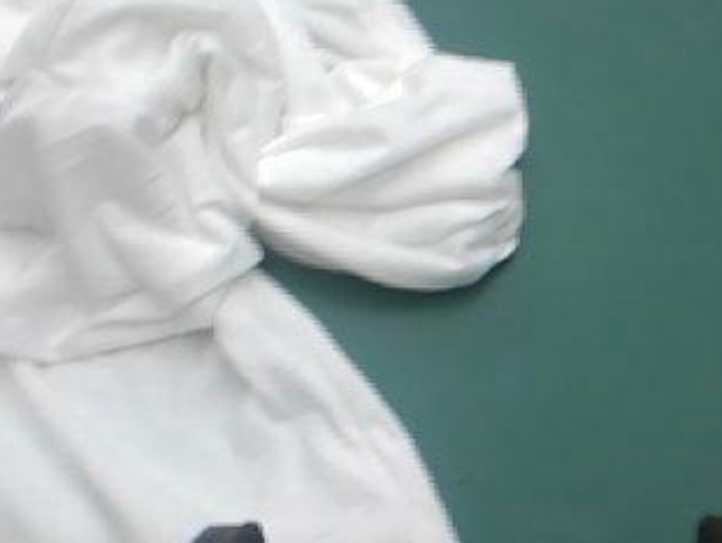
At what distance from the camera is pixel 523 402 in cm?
35.5

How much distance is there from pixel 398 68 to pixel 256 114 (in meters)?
0.053

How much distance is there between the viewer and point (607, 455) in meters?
0.348

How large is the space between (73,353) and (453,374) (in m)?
0.116

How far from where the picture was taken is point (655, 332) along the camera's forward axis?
36.2 cm

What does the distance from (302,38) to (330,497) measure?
14.6 centimetres

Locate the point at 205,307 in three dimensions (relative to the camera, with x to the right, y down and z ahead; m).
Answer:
(-0.047, 0.011, 0.351)

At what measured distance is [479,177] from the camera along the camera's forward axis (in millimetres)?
356

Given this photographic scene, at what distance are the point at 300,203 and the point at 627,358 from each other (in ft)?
0.375

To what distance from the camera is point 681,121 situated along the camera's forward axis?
0.390 meters

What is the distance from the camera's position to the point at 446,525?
337 mm

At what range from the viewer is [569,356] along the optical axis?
36.0 centimetres

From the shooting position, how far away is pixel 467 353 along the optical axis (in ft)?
1.182

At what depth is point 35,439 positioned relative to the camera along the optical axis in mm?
350

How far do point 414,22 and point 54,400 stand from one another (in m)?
0.174

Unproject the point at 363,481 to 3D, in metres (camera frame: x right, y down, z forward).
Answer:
(0.001, 0.063, 0.341)

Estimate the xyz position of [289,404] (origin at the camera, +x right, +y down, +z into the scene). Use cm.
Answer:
(-2.2, 4.1, 35.0)

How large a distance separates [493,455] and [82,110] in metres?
0.158
